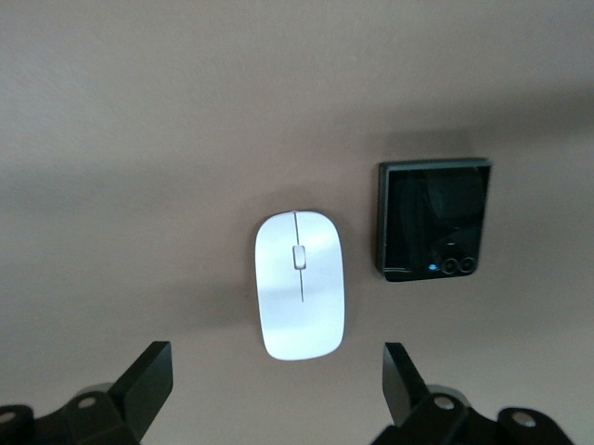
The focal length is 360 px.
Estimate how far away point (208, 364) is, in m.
0.27
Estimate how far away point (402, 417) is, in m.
0.12
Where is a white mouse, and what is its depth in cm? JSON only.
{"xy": [300, 282], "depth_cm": 23.5}
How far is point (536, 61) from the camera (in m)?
0.23
